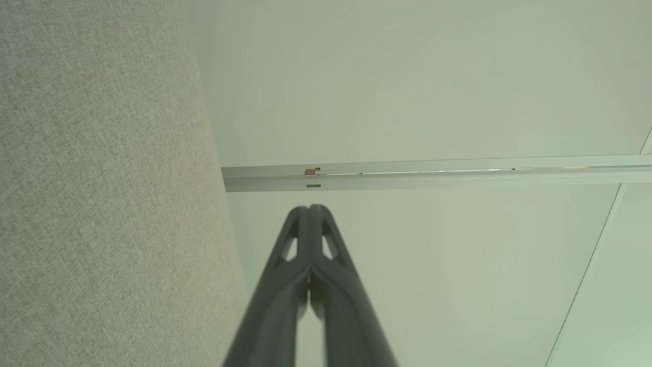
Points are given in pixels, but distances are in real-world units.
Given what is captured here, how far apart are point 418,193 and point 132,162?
0.72 meters

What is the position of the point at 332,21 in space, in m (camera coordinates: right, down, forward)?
(0.013, -0.304, 0.653)

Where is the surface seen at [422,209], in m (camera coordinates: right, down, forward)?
(0.244, 0.065, 0.881)

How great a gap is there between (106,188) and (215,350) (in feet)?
0.89

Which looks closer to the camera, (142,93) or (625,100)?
(142,93)

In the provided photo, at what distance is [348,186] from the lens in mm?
843

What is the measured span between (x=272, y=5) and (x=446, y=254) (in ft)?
2.44

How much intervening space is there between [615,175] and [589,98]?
0.21 metres

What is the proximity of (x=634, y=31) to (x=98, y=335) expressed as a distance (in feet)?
3.05

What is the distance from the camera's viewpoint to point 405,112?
2.430 feet

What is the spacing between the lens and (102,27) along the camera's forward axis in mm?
219

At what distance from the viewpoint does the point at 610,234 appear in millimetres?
907

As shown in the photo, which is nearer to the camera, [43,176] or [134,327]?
[43,176]

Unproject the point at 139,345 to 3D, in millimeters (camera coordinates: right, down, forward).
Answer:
(-143, 125, 244)

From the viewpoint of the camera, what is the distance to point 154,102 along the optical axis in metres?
0.28

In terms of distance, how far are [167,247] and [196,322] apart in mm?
105

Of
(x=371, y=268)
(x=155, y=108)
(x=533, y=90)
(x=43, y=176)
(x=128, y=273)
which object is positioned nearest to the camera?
(x=43, y=176)

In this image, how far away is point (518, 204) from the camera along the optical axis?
86.5 centimetres

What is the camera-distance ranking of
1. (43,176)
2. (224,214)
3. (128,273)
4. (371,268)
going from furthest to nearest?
(371,268), (224,214), (128,273), (43,176)

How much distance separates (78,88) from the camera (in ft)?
0.63

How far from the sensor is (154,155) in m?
0.28

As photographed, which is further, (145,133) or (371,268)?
(371,268)

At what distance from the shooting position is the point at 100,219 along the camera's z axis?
0.21m
